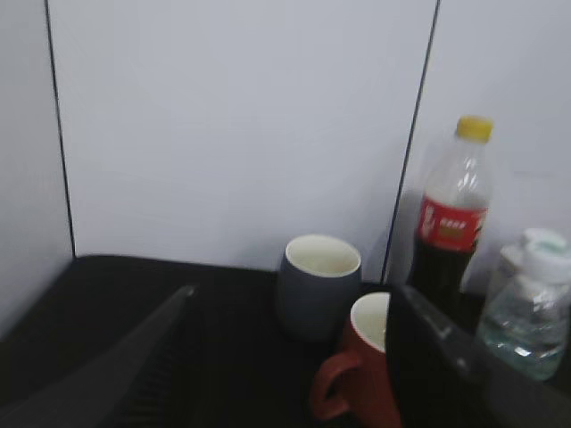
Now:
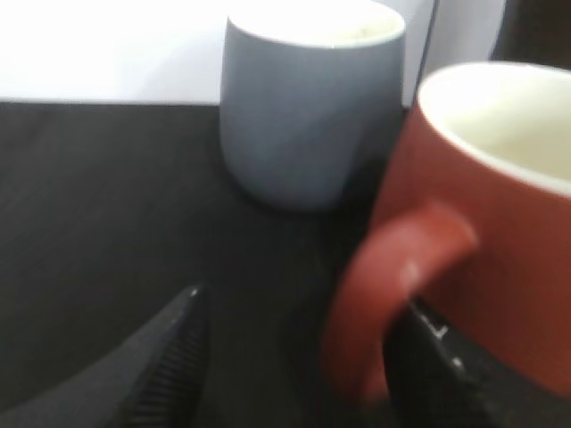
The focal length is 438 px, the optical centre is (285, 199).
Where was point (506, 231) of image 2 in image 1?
[366, 360]
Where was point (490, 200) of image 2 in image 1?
[362, 350]
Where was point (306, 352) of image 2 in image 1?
[308, 405]
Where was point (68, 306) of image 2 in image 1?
[212, 376]
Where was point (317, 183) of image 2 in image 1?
[318, 330]
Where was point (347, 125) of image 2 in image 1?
[332, 306]
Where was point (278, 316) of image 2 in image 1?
[297, 390]
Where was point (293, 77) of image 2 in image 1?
[310, 286]
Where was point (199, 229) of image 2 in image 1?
[264, 347]
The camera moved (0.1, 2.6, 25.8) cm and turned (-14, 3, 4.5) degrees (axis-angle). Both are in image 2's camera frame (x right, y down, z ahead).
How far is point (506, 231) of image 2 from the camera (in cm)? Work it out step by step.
Match in image 1: (366, 360)
Lens distortion: small
Without the rotation = (366, 360) rotated by (14, -3, -4.5) degrees = (346, 240)
Parallax in x = 346 - 506 = -160 px
Pixels from centre = 346 - 285 = 61 px
Depth = (focal length · move right - pixels from centre · move ahead) / parallax = (438 · 0.1 - 61 · 25.8) / (-160) = (43.8 - 1573.8) / (-160) = -1530 / (-160) = 9.6 cm
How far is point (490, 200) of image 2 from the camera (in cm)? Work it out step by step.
Match in image 1: (362, 350)
Lens distortion: small
Without the rotation = (362, 350) rotated by (14, -3, -4.5) degrees = (342, 232)
Parallax in x = 342 - 490 = -148 px
Pixels from centre = 342 - 285 = 57 px
Depth = (focal length · move right - pixels from centre · move ahead) / parallax = (438 · 0.1 - 57 · 25.8) / (-148) = (43.8 - 1470.6) / (-148) = -1426.8 / (-148) = 9.6 cm
